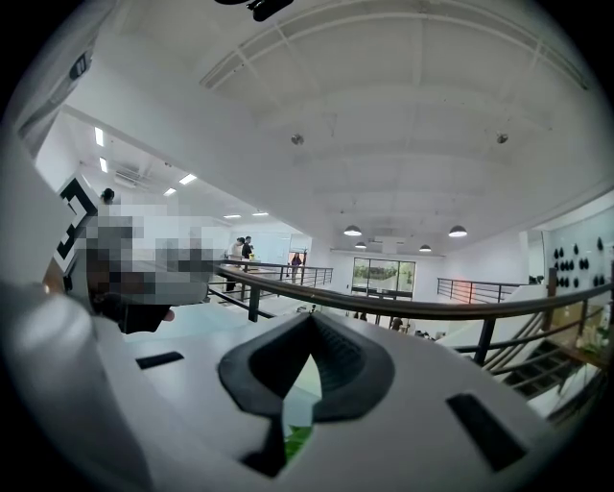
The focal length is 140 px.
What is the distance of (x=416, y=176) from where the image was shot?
307.2 cm

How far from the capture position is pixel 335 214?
6.014 meters

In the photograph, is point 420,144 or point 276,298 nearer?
point 420,144

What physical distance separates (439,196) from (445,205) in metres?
0.603

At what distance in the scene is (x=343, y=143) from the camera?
2.676 metres

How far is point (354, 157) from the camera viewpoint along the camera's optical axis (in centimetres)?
296.1

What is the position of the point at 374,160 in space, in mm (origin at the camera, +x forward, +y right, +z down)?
(2972, 1453, -1926)

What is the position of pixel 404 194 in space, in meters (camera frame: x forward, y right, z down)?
(3.912, 2.835, -1.501)

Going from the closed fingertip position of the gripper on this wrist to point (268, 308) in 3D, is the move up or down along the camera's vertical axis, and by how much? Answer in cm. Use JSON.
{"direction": "down", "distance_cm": 142.8}

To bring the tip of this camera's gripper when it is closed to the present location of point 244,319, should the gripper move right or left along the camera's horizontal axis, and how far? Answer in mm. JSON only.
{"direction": "left", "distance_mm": 411}

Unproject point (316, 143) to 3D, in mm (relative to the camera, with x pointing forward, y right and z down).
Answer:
(2777, 76, -2158)

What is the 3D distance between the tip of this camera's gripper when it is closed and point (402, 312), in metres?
0.678

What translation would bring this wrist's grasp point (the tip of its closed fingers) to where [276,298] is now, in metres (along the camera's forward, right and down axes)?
(3.586, -0.957, 1.434)

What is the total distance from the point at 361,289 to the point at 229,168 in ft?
24.614

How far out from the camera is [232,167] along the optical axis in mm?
2138

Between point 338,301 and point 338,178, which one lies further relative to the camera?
point 338,178

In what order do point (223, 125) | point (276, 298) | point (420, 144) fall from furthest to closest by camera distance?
1. point (276, 298)
2. point (420, 144)
3. point (223, 125)

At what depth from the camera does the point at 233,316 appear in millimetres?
776

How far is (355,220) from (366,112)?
4.614 m

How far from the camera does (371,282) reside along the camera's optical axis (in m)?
7.042

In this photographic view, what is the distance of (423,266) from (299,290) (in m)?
7.427

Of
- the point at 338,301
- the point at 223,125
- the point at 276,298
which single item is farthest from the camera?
the point at 276,298

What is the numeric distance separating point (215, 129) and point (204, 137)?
24.5 centimetres

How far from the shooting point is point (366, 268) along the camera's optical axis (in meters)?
7.155

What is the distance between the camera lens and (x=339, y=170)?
3583 mm

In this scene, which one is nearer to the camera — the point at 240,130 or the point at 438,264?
the point at 240,130

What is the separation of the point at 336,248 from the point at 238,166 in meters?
6.178
